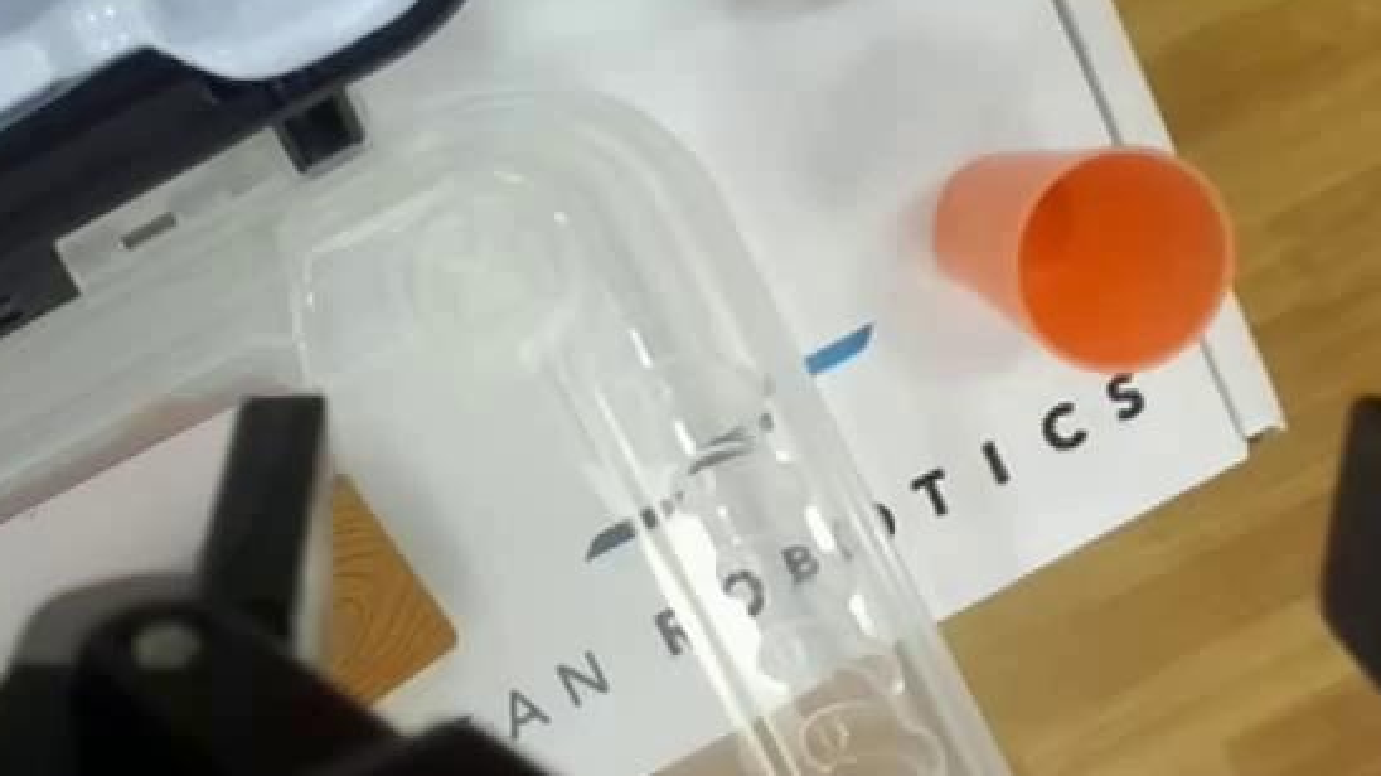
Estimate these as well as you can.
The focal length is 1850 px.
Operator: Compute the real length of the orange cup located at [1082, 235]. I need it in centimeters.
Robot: 5.6 cm
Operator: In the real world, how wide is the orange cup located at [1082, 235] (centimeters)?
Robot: 3.9 cm
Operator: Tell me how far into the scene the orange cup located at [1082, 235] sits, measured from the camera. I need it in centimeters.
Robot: 33.2 cm
